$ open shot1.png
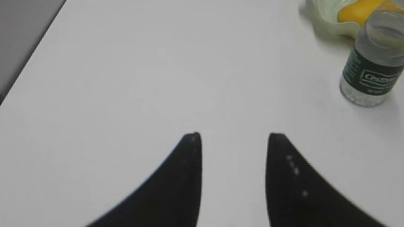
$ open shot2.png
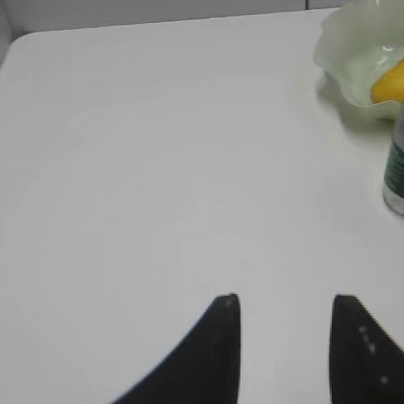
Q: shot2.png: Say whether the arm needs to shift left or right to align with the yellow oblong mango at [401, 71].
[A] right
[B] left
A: A
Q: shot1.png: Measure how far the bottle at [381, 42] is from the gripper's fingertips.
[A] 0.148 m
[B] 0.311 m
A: B
